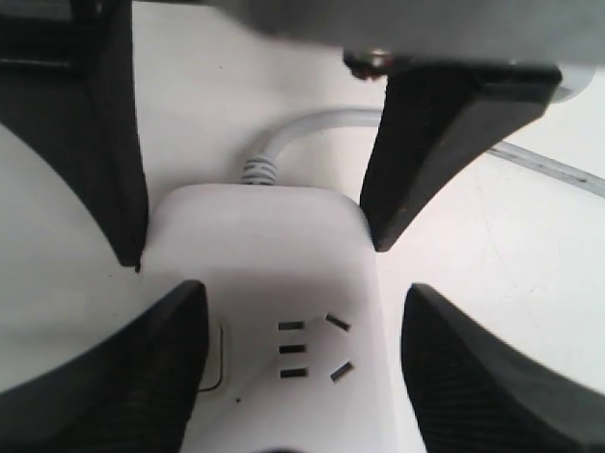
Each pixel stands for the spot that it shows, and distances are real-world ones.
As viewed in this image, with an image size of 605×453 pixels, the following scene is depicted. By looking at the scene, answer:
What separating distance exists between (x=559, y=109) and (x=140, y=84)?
19.8cm

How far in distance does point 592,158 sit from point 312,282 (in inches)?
6.91

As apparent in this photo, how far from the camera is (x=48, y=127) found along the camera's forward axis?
3.57 inches

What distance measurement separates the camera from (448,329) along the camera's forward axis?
9.3 cm

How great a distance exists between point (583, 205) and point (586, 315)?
51 millimetres

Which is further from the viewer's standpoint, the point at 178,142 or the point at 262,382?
the point at 178,142

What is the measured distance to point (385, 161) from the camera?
14.0cm

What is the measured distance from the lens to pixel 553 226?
0.217 metres

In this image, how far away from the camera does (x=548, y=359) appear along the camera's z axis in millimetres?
198

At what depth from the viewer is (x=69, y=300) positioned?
0.490 feet

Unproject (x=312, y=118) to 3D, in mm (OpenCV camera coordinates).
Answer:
(4, -44, 191)

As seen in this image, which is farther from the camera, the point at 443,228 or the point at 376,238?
the point at 443,228

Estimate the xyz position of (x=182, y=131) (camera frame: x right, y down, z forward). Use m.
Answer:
(-0.045, -0.036, 0.179)

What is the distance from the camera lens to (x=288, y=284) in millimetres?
139

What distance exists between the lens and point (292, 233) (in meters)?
0.144

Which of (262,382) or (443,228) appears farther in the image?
(443,228)

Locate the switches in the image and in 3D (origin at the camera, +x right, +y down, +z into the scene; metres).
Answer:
(215, 358), at (-0.023, 0.035, 0.128)

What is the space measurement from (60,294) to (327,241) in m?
0.084
